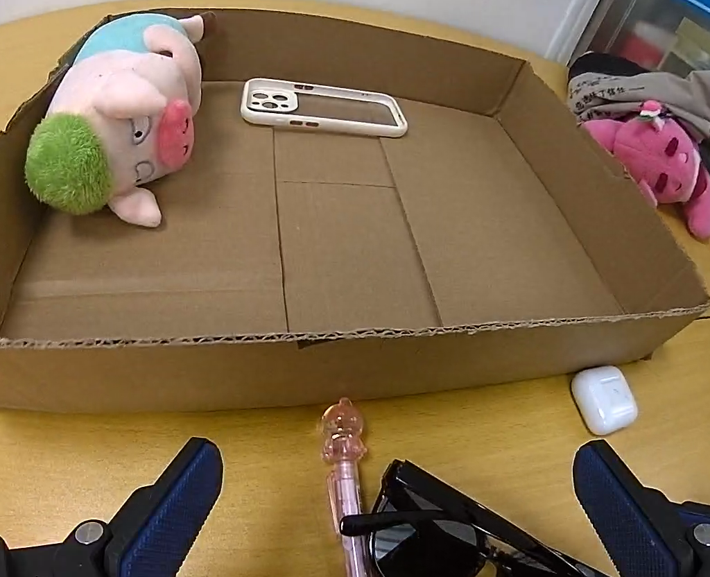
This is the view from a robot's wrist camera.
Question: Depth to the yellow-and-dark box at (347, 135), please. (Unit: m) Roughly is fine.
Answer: There isn't a yellow-and-dark box in this view.

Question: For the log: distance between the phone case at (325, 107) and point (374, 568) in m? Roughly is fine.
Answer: 0.37 meters

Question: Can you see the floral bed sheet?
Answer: No

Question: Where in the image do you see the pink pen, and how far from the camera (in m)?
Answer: (356, 561), 0.15 meters

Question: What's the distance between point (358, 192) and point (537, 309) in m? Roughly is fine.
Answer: 0.15 meters

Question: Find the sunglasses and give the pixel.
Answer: (474, 561)

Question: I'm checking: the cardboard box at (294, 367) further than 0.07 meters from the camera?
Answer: Yes

